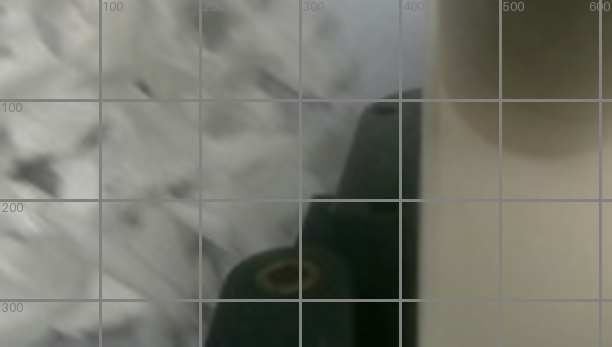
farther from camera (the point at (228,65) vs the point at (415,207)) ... point at (228,65)
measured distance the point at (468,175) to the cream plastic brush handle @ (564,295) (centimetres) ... 1.7
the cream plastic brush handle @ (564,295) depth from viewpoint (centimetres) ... 7.5
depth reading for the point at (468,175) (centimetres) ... 8.4
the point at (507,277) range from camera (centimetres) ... 7.7
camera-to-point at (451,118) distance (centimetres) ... 8.8
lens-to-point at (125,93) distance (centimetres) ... 17.0
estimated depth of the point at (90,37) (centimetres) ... 17.2
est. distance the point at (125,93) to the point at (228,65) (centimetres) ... 2.2
